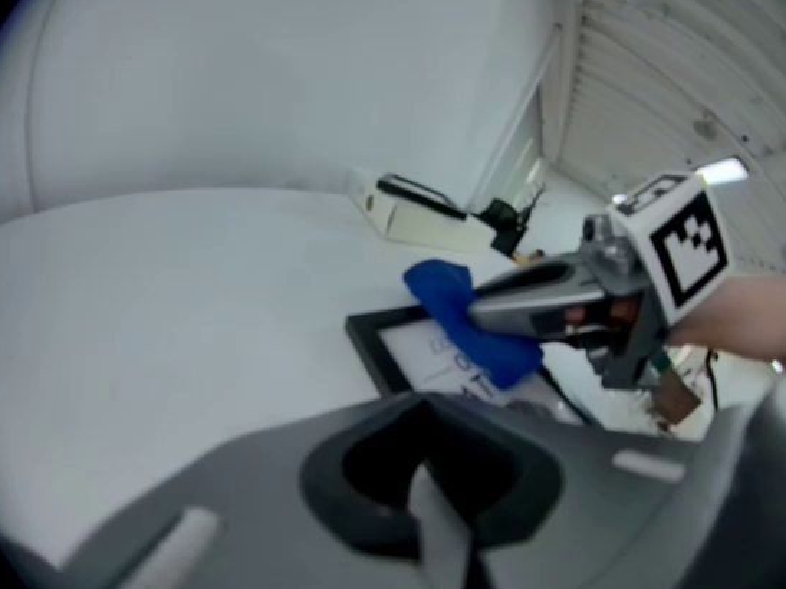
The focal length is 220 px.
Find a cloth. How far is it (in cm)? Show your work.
Pixel: (456, 309)
Endpoints: (418, 263), (527, 376)
Apparent size = sqrt((527 - 418)**2 + (376 - 263)**2) = 157 px
Physical size ~ 13.4 cm
Depth = focal length * physical size / apparent size = 220 * 13.4 / 157 = 18.8 cm
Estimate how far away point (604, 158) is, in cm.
259.0
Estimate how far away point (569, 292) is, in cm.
12.7
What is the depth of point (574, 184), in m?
3.568
